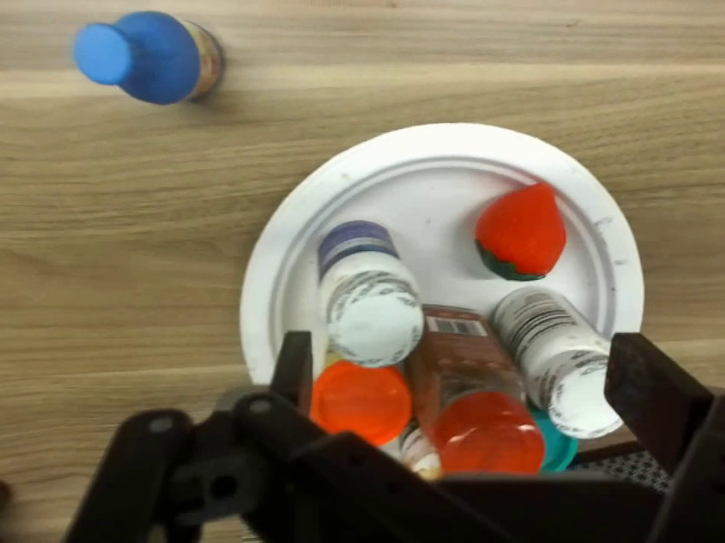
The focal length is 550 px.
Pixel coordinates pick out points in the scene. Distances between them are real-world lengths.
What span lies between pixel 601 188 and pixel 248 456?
0.236 meters

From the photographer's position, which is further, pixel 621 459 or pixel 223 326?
pixel 621 459

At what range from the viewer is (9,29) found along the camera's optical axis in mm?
256

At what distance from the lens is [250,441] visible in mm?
107

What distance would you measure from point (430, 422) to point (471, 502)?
0.516ft

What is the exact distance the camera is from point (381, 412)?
27.8cm

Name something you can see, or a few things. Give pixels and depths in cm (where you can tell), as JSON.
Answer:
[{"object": "red strawberry", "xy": [523, 230], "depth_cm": 25.7}, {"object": "teal-lidded tub", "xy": [554, 444]}]

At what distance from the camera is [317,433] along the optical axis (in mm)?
105

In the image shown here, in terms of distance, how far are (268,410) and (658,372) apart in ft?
0.306

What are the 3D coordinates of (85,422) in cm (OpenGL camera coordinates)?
(-16.7, -9.2, -33.3)

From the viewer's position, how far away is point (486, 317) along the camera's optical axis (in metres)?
0.323

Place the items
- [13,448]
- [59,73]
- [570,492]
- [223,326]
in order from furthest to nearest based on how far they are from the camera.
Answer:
[13,448]
[223,326]
[59,73]
[570,492]

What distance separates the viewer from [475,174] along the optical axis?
0.948 ft

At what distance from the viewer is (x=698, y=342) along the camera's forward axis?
338mm

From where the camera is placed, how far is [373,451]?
9.3 cm

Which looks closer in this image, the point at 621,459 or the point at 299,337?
the point at 299,337

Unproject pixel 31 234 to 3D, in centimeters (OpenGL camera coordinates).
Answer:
(-17.4, 2.0, -29.0)

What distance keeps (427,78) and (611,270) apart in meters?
0.144
